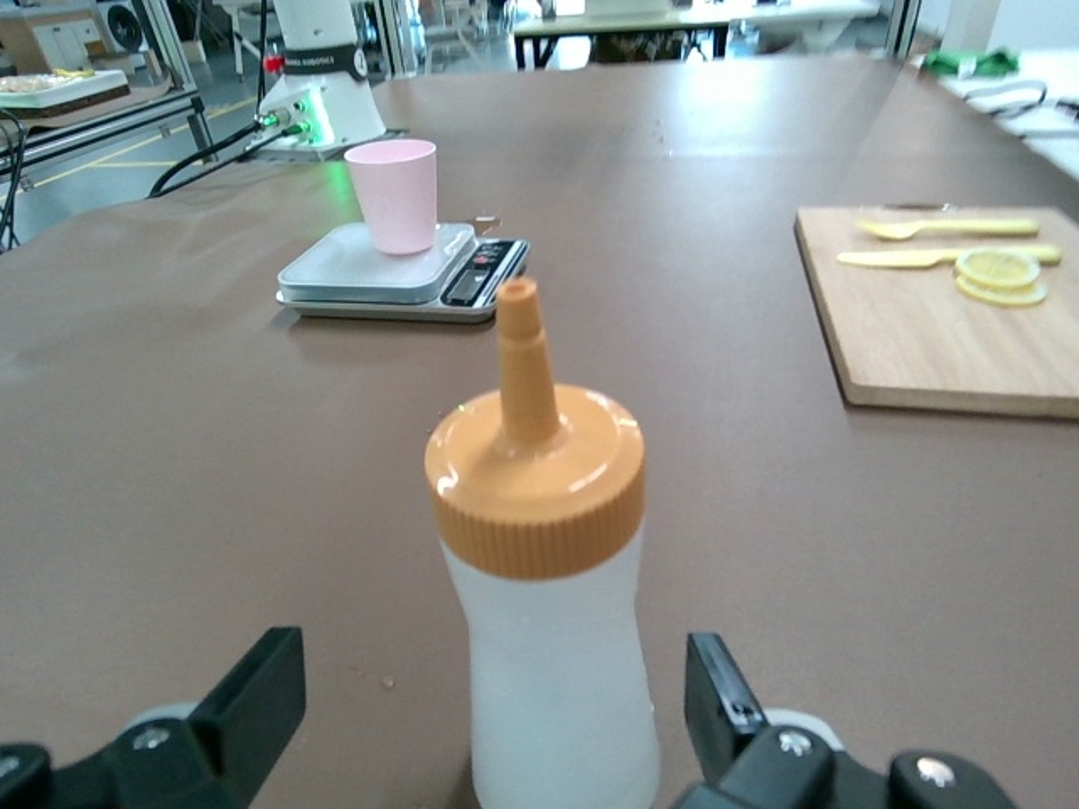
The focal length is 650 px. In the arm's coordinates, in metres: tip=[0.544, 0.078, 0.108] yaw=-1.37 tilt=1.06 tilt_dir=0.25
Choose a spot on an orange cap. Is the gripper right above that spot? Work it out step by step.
Orange cap: pixel (536, 462)
Going straight down, the gripper lands at: (501, 644)
Gap right in the picture ≈ 0.013 m
Gap up in the picture ≈ 0.011 m
Picture right, in the arm's axes = (cos(yaw), sin(yaw)) = (cos(-1.37), sin(-1.37)) = (0.199, -0.980)
Picture up, in the arm's axes = (-sin(yaw), cos(yaw)) = (0.980, 0.199)
Move = gap right × picture right + gap up × picture up = 0.013 × (0.199, -0.980) + 0.011 × (0.980, 0.199) = (0.013, -0.011) m
New position = tip + move = (0.544, 0.078) + (0.013, -0.011) = (0.557, 0.067) m
Distance to move = √(0.013² + (-0.011)²) = 0.017 m
Lined up (within 0.02 m)? 0.017 < 0.02, so yes
